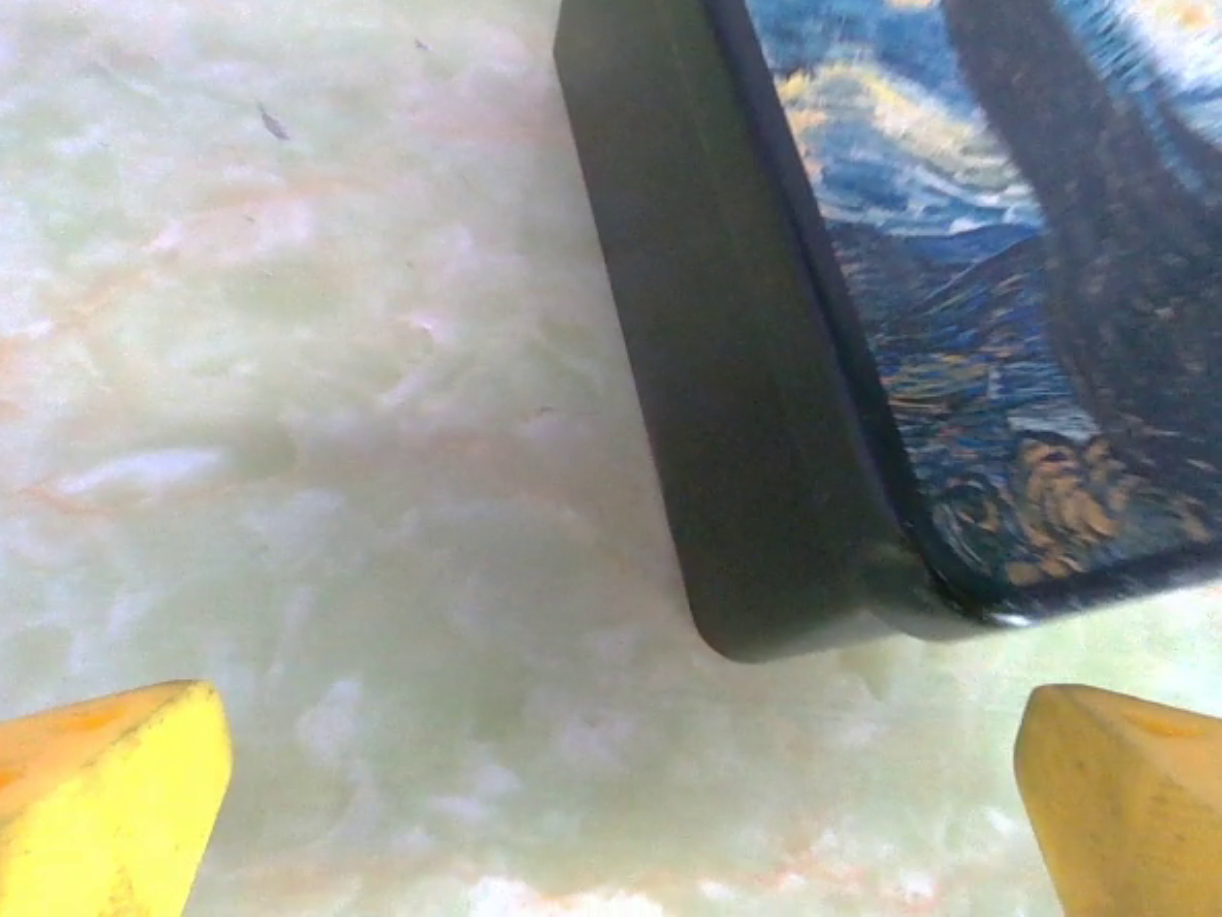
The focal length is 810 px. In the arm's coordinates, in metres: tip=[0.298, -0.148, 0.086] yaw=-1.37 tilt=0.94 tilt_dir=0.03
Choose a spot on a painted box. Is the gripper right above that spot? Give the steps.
Painted box: pixel (929, 182)
Going straight down, the gripper lands at: (542, 712)
Gap right in the picture ≈ 0.041 m
Gap up in the picture ≈ 0.066 m
Picture right, in the arm's axes = (cos(yaw), sin(yaw)) = (cos(-1.37), sin(-1.37)) = (0.199, -0.980)
Picture up, in the arm's axes = (-sin(yaw), cos(yaw)) = (0.980, 0.199)
Move = gap right × picture right + gap up × picture up = 0.041 × (0.199, -0.980) + 0.066 × (0.980, 0.199) = (0.073, -0.027) m
New position = tip + move = (0.298, -0.148) + (0.073, -0.027) = (0.371, -0.175) m
Length of the move = √(0.073² + (-0.027)²) = 0.078 m
Lined up (within 0.02 m)? 0.078 ≥ 0.02, so no
